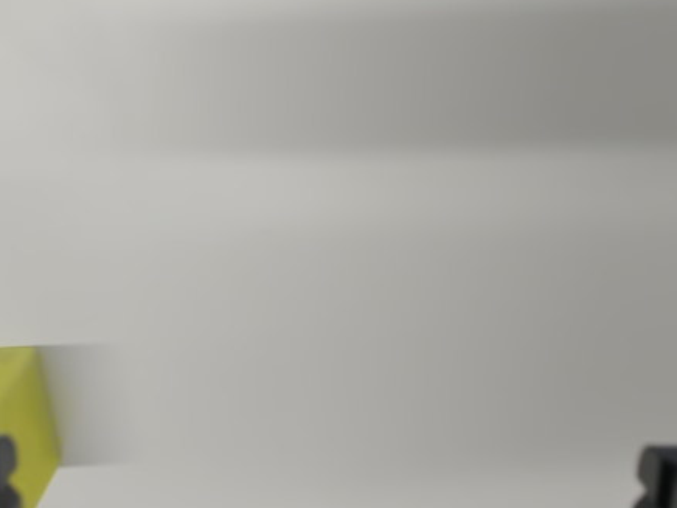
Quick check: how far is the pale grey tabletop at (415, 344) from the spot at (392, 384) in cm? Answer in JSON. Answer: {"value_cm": 2.0}
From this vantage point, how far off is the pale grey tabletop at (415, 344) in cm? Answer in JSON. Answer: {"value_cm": 30.7}
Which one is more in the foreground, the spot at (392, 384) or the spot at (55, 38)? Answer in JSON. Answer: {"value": "spot at (55, 38)"}
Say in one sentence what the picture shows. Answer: The picture shows a close view of a mostly empty grey surface with a yellowish block at the left edge and dark gripper tips in the bottom corners.
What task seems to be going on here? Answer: Possibly reaching for a block
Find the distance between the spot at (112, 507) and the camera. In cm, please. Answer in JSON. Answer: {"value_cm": 33.2}
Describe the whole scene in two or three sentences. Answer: A plain, pale grey surface fills most of the view, with soft bands of shadow across it. A yellow-green block is partly visible at the lower left edge. Dark gripper parts show at the two bottom corners.
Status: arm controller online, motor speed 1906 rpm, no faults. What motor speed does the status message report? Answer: 1906 rpm
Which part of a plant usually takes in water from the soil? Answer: The roots
